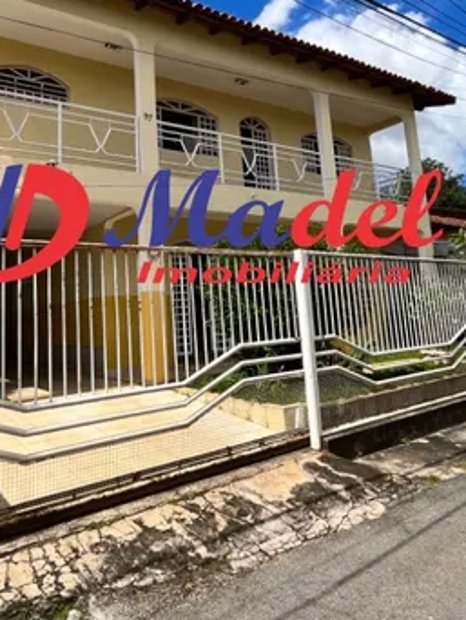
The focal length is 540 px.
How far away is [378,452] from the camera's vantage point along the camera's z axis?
18.0 ft

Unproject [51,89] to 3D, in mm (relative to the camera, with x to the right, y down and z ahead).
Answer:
(-3423, -4163, 9325)

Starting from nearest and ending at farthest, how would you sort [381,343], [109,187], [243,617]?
[243,617] → [381,343] → [109,187]

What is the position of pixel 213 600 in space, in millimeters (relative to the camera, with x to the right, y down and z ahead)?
(-118, 1407, 2934)

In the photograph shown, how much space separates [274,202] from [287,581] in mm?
7690

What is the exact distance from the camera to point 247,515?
382cm

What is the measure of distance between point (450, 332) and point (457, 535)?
3.66m

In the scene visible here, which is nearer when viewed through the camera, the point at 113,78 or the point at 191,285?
the point at 191,285

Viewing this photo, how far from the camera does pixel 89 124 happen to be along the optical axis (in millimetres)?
9072

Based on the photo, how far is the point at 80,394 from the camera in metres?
3.82

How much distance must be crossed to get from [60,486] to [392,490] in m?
2.48

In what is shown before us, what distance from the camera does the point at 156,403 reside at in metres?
4.39

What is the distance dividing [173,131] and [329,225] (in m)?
3.86

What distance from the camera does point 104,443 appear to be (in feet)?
12.0

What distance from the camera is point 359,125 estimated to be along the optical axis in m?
14.4

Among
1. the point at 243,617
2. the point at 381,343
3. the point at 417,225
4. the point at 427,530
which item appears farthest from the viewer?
the point at 417,225

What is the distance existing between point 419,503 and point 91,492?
2332 mm

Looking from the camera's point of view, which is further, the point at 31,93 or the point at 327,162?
the point at 327,162

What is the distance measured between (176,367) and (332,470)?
1.52 m

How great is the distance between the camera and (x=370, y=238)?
10.7m

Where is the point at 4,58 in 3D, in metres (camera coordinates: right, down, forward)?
(-4.09, -4.49, 8.69)

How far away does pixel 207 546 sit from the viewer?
3.41m

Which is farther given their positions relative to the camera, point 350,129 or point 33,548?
point 350,129
